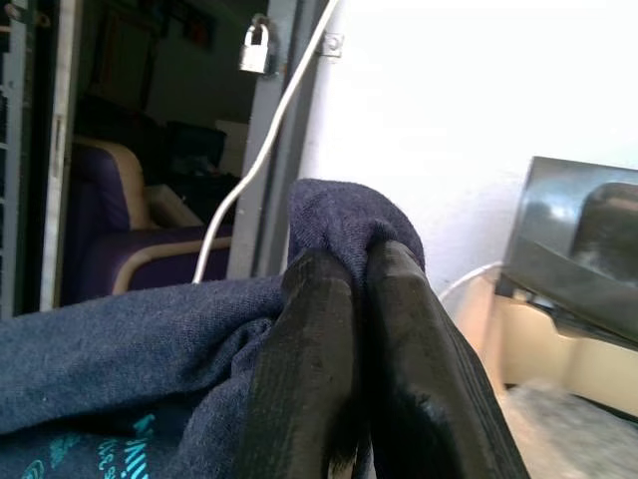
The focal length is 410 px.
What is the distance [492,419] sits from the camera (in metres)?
0.058

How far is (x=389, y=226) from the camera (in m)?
0.093

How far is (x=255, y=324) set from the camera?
0.321 feet

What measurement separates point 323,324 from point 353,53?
0.708 meters

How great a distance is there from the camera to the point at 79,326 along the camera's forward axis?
0.117 metres

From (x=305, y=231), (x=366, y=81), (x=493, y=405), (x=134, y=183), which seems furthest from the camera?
(x=134, y=183)

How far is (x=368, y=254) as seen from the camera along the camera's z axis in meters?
0.085

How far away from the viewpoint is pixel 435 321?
6.4 centimetres

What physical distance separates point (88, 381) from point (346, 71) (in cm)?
68.0

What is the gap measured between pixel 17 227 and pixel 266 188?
82.3 cm

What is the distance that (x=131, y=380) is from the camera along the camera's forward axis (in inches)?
4.06

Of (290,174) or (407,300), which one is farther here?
(290,174)

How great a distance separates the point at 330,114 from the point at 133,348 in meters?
0.660

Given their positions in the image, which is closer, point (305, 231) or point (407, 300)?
point (407, 300)

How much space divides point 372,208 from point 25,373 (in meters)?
0.105

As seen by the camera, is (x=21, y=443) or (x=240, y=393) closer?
(x=240, y=393)

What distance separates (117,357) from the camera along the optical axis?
0.338 feet

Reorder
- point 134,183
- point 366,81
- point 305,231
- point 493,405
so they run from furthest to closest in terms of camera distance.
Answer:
1. point 134,183
2. point 366,81
3. point 305,231
4. point 493,405

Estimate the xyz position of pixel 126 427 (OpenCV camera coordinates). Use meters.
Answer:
(-0.053, 0.054, 0.110)

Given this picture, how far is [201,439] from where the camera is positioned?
0.077 m

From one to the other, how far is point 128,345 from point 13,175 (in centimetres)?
121.7

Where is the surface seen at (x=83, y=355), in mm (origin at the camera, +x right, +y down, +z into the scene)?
(-63, 33, 107)

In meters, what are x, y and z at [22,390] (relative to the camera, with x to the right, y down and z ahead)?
(-0.081, 0.043, 0.110)
